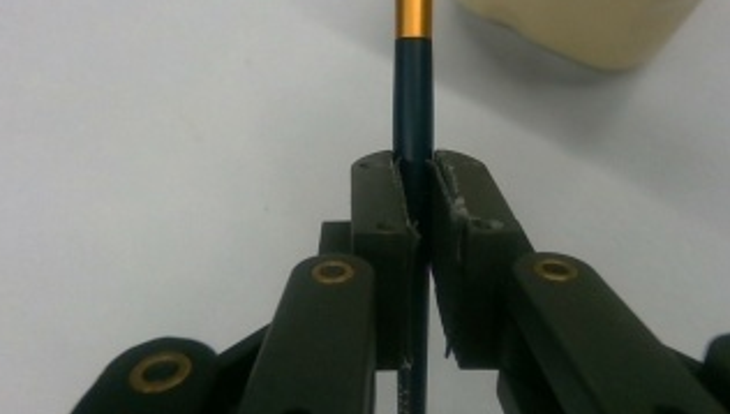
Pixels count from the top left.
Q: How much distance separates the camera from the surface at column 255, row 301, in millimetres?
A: 172 millimetres.
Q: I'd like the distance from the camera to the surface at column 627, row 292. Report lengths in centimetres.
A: 15.6 centimetres.
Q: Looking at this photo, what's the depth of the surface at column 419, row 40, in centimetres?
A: 9.5 centimetres.
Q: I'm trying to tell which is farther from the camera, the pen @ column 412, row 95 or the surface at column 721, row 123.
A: The surface at column 721, row 123.
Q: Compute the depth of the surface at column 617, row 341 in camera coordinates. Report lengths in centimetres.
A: 6.0 centimetres.
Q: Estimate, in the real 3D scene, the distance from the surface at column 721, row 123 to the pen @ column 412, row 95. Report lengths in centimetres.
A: 13.1 centimetres.
